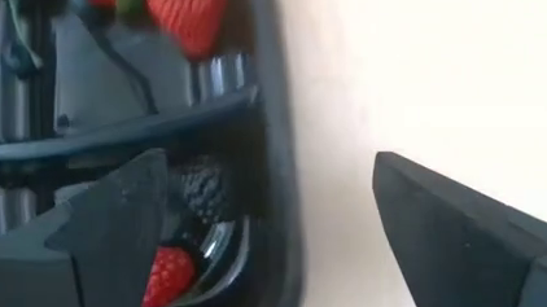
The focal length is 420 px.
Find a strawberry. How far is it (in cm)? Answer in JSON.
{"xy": [174, 271], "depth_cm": 15.5}
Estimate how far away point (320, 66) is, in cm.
17.3
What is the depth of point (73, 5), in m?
0.20
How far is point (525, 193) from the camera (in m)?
0.15
